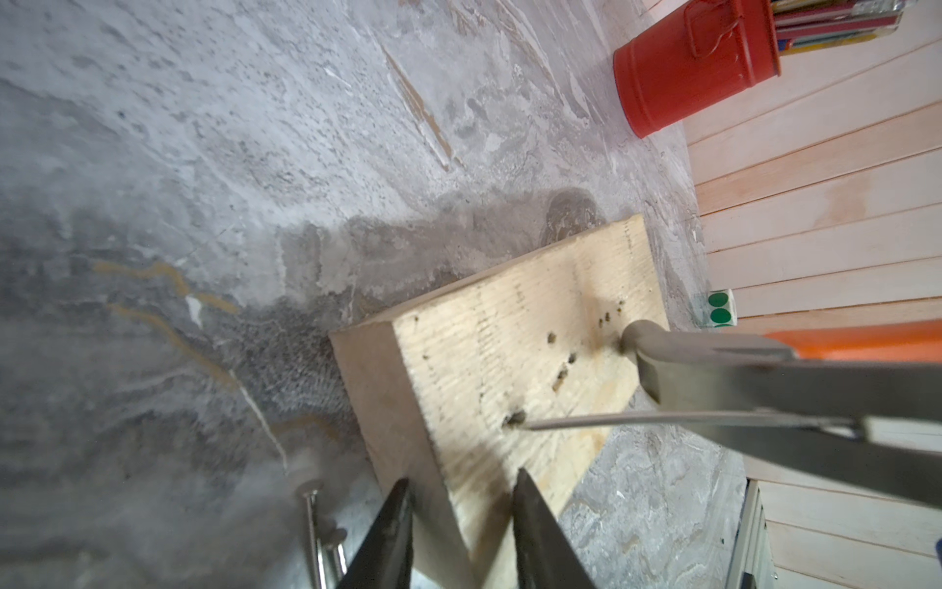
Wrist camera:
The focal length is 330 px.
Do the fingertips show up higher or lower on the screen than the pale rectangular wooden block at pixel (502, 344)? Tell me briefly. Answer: The fingertips are lower in the picture.
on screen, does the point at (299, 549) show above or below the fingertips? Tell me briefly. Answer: In the photo, the point at (299, 549) is below the fingertips.
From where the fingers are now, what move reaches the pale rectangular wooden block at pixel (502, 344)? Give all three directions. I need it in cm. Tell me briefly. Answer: 1.2cm right, 3.1cm up and 2.3cm forward, gripper frame.
